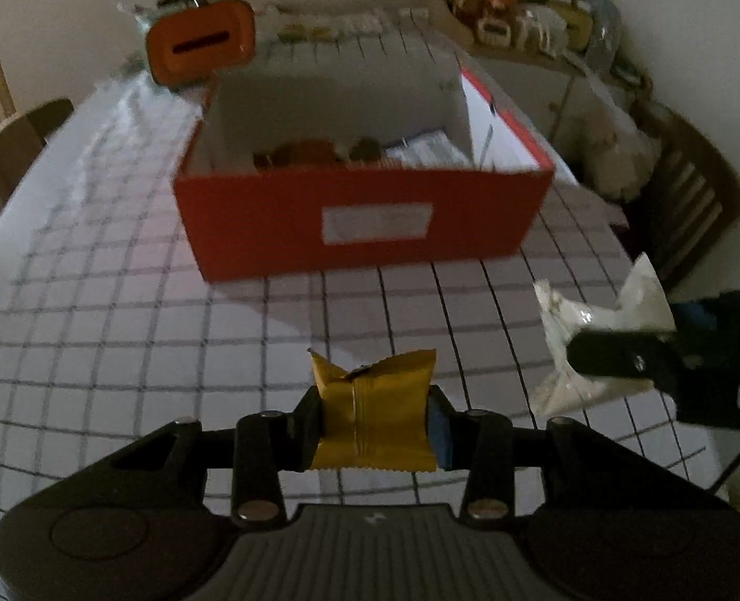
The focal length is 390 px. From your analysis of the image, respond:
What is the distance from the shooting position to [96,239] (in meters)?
0.33

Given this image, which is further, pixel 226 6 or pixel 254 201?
pixel 226 6

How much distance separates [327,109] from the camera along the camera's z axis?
1.313 ft

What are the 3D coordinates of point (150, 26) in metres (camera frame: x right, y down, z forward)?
(-0.331, -0.413, 0.410)

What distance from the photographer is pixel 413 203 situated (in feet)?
0.88

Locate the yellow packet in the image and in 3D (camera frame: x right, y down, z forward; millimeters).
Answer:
(374, 413), at (2, 40, 135)

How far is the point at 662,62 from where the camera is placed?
69.6 centimetres

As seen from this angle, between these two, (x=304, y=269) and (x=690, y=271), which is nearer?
(x=304, y=269)

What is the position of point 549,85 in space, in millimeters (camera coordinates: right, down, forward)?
(426, -512, 759)

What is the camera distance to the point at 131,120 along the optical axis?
475mm

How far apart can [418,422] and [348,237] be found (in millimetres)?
180

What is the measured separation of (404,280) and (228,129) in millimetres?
264

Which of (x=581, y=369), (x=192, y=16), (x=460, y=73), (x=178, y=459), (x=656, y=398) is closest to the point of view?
(x=178, y=459)

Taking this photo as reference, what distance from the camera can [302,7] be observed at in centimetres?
80.6

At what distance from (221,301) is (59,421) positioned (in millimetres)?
171

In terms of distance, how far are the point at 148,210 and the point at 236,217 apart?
7.15 inches

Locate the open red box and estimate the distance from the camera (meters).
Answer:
[362,225], 0.279 meters

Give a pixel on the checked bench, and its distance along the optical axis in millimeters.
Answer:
(116, 293), 292 millimeters

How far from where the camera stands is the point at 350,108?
15.87 inches

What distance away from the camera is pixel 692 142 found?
666 millimetres
